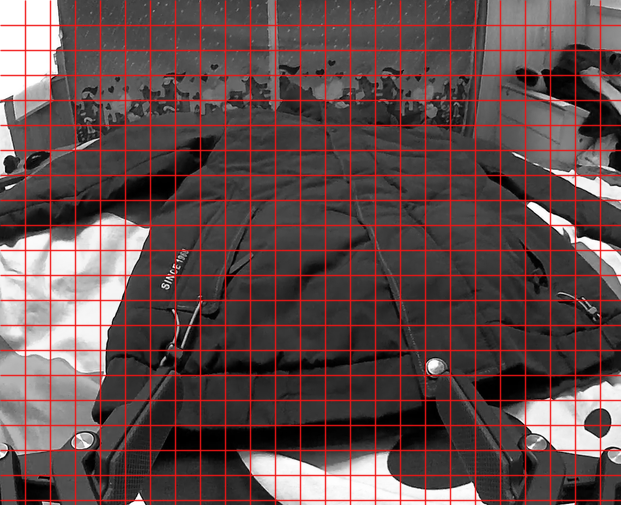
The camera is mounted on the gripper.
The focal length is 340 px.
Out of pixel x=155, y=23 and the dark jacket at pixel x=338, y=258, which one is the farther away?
pixel x=155, y=23
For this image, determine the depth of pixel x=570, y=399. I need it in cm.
19.0
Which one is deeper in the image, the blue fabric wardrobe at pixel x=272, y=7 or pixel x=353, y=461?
blue fabric wardrobe at pixel x=272, y=7
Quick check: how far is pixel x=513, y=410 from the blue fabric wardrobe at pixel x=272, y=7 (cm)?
114.4
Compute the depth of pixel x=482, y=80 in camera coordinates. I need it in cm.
113.1
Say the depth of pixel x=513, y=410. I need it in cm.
19.0
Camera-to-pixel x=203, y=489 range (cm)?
16.5
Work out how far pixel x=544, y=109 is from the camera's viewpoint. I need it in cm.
91.8
